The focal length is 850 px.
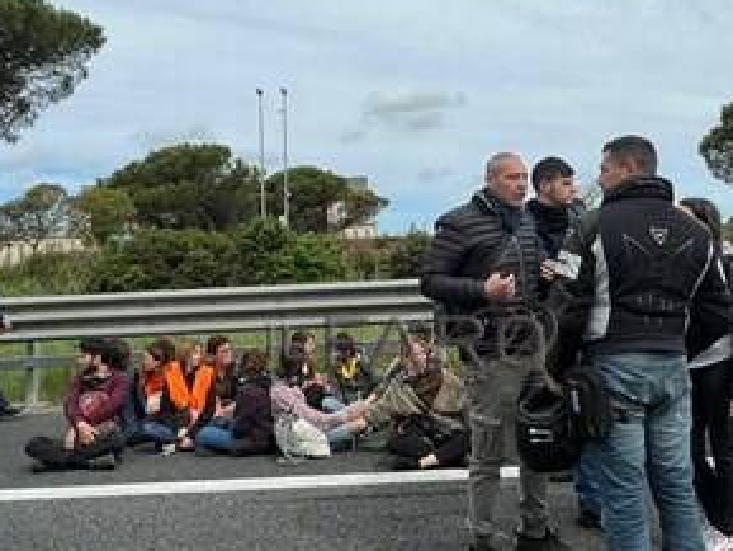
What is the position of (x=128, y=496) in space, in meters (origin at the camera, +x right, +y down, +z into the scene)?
(-1.47, 1.38, 5.24)

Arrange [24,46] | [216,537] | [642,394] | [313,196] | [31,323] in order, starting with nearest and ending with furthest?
1. [642,394]
2. [216,537]
3. [31,323]
4. [24,46]
5. [313,196]

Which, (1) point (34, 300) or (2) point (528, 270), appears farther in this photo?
(1) point (34, 300)

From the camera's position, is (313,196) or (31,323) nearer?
(31,323)

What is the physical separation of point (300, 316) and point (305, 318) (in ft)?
0.18

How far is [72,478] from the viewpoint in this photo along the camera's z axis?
5.81m

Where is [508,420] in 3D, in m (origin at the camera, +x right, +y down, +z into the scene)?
(0.62, 0.63, 3.61)

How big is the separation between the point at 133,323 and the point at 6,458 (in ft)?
7.36

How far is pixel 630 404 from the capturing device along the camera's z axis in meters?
2.86

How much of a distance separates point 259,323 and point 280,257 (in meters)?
12.7

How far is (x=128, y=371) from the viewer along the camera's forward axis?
7.10 metres

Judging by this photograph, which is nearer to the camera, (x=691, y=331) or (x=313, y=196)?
(x=691, y=331)

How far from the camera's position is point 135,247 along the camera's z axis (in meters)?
21.6

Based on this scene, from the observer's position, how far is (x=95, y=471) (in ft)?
19.9

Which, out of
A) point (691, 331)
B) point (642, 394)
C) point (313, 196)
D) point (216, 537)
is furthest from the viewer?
point (313, 196)

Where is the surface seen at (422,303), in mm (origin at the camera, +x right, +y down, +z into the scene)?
(566, 295, 8408)

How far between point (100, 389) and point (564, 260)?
4706mm

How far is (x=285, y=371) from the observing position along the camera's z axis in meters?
7.21

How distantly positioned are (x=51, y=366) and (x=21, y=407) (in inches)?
22.8

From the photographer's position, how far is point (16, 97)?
22880mm

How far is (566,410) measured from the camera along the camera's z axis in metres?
2.93

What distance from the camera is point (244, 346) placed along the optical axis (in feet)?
33.8

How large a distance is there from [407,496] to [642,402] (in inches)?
94.7
